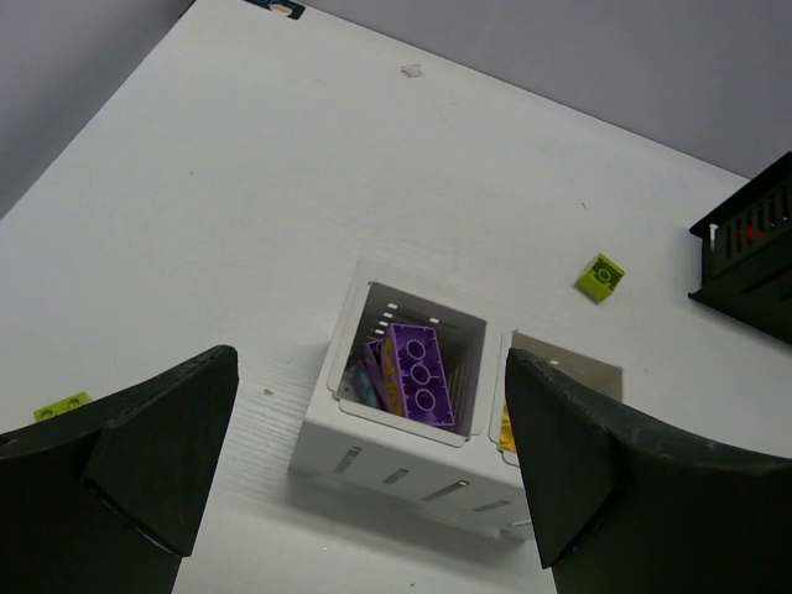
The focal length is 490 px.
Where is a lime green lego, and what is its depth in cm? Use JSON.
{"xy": [600, 279], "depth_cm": 48.1}
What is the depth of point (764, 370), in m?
0.503
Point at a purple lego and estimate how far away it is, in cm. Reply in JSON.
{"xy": [416, 390], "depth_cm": 28.4}
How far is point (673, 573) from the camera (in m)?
0.065
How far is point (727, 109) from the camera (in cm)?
59.3
